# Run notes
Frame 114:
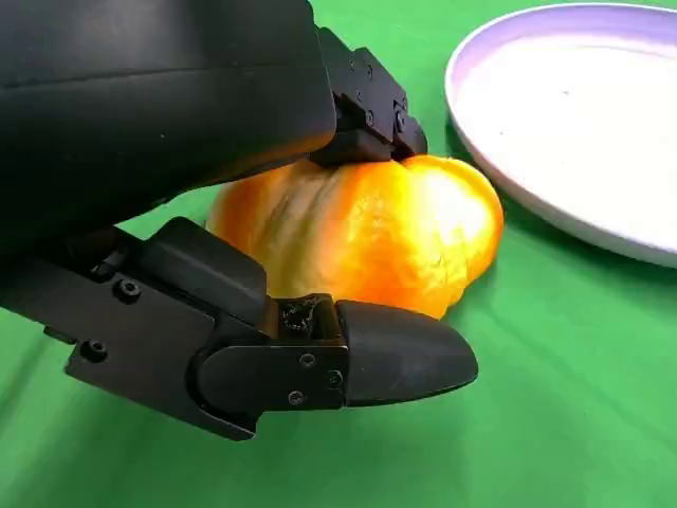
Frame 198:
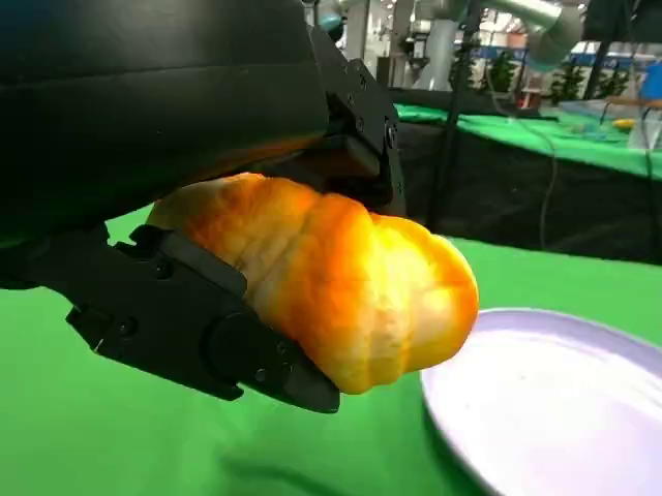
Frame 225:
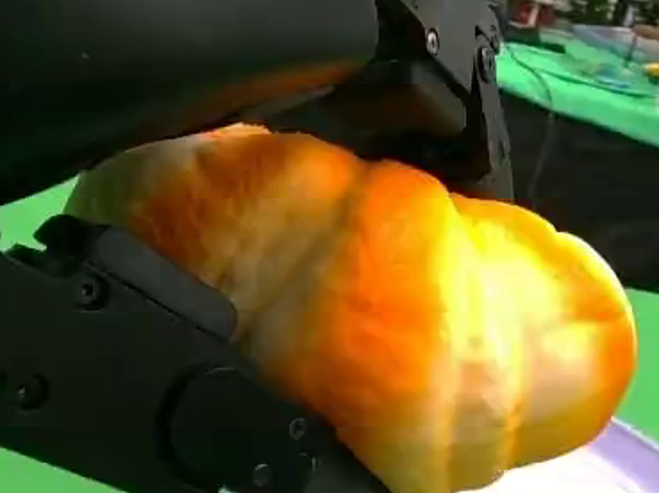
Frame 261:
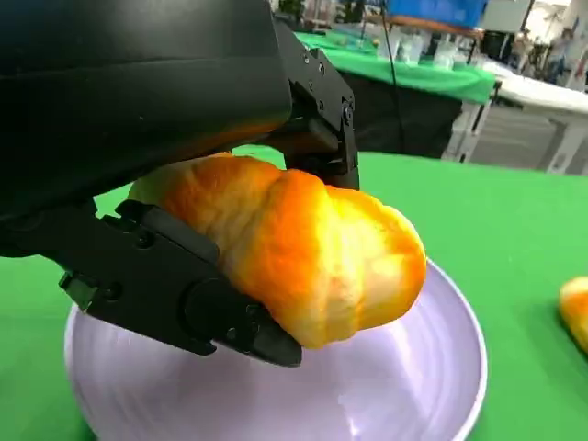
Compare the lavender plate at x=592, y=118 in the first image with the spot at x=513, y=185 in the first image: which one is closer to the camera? spot at x=513, y=185 in the first image
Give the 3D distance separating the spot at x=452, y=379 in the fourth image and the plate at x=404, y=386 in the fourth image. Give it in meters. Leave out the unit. 0.022
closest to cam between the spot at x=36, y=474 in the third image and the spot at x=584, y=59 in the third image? spot at x=36, y=474 in the third image
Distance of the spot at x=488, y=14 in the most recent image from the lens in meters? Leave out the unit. 1.083
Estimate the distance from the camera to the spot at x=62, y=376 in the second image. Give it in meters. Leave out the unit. 0.257
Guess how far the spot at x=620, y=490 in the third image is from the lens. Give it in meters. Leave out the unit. 0.287
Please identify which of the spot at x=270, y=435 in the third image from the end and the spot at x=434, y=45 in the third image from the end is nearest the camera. spot at x=270, y=435 in the third image from the end
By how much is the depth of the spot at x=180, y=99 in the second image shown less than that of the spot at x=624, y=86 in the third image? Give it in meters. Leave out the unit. 0.953
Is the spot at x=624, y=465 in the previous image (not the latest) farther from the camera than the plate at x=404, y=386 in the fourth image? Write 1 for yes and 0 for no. 1
